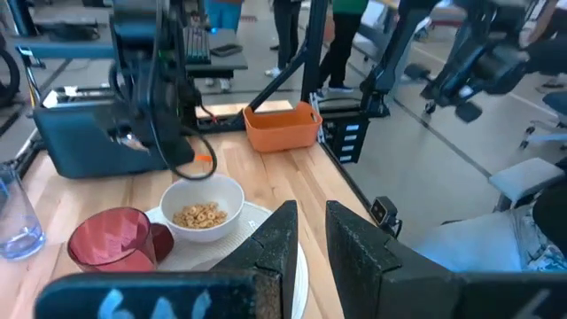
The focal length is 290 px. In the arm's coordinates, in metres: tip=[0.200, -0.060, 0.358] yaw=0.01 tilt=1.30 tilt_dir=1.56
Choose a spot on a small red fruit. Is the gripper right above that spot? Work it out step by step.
Small red fruit: pixel (161, 239)
Spot straight below the gripper: below the picture
Gap right in the picture ≈ -0.197 m
Gap up in the picture ≈ 0.239 m
Picture right, in the arm's axes = (cos(yaw), sin(yaw)) = (cos(0.01), sin(0.01)) = (1.000, 0.010)
Picture up, in the arm's axes = (-sin(yaw), cos(yaw)) = (-0.010, 1.000)
Move = gap right × picture right + gap up × picture up = -0.197 × (1.000, 0.010) + 0.239 × (-0.010, 1.000) = (-0.199, 0.237) m
New position = tip + move = (0.200, -0.060) + (-0.199, 0.237) = (0.001, 0.177) m
Distance to move = √((-0.199)² + 0.237²) = 0.309 m
Lined up (within 0.02 m)? 0.309 ≥ 0.02, so no
